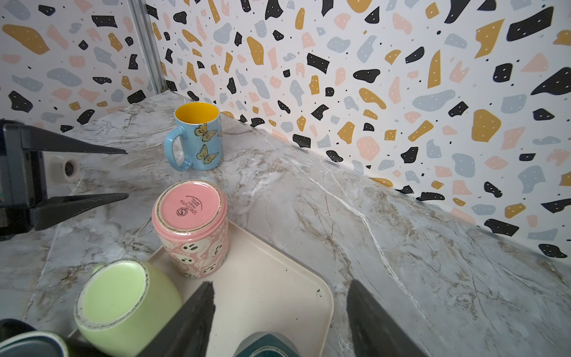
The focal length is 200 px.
In screen terms, is the pink ghost-print mug at (191, 207) up or down from the blue butterfly mug at (197, 115)?
Down
The spot occupied by the cream rectangular plastic tray at (270, 295) is where the pink ghost-print mug at (191, 207) needs to end up; what move in the camera's left/right, up/down and forward/back directions gets it there?
9.7 centimeters right / 13.0 centimeters down / 4.9 centimeters forward
Please say which way the blue butterfly mug at (197, 115) must be moved horizontally for it to be centred in this photo.
Right
